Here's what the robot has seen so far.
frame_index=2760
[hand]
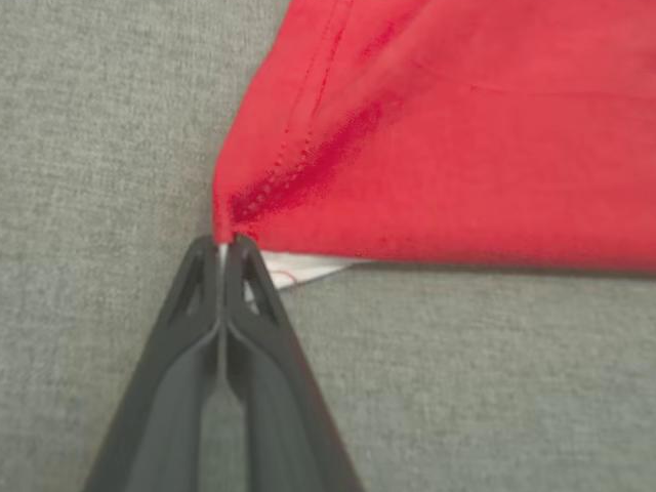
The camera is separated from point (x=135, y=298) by 9.5 centimeters.
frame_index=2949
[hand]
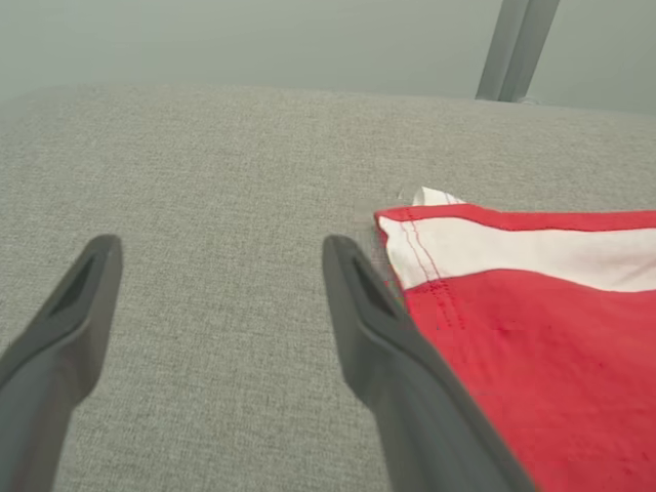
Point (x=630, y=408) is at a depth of 20.3 centimeters.
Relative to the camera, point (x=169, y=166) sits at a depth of 31.1 centimeters.
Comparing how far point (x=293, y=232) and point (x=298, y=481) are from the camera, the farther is point (x=293, y=232).
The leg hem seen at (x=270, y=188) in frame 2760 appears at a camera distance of 11.6 centimeters.
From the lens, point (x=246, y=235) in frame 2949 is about 26.5 centimeters away.
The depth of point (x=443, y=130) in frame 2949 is 38.1 centimeters.
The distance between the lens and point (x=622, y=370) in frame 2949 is 21.2 centimeters.
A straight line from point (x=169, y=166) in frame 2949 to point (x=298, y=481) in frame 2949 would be 20.9 centimeters long.
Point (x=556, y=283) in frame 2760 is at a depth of 14.1 centimeters.
